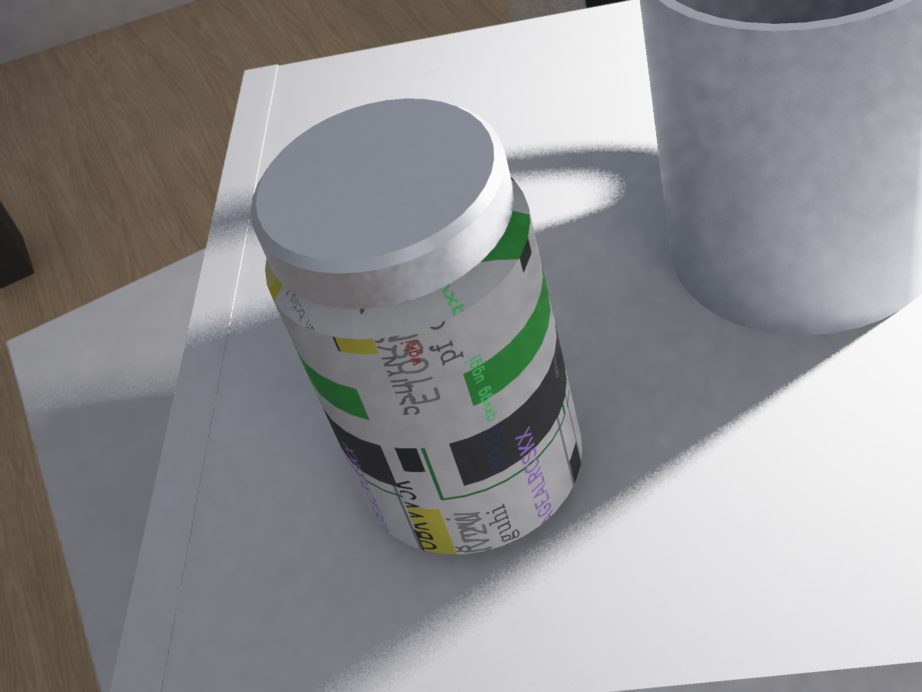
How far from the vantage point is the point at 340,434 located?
0.314 meters

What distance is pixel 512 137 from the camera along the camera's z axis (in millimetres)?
463

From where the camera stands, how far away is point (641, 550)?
0.329m

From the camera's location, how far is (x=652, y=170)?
0.433m

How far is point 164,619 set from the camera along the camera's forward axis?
0.346 m

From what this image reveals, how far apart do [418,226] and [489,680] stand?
4.84 inches

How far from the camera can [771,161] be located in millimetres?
322

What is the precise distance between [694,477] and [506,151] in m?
0.168

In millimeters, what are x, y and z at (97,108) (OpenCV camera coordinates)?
(-836, -545, 2806)

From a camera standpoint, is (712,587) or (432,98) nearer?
(712,587)

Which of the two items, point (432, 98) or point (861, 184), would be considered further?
point (432, 98)

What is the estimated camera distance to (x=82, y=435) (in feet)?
3.503

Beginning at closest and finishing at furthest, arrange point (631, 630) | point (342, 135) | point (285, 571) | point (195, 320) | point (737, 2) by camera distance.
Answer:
point (342, 135) → point (631, 630) → point (285, 571) → point (737, 2) → point (195, 320)

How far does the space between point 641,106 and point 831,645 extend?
23.0 cm

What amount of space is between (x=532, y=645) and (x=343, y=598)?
5.6 centimetres

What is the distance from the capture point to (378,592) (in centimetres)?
33.8

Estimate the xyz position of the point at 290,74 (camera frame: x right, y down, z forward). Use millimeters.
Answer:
(-73, -117, 526)
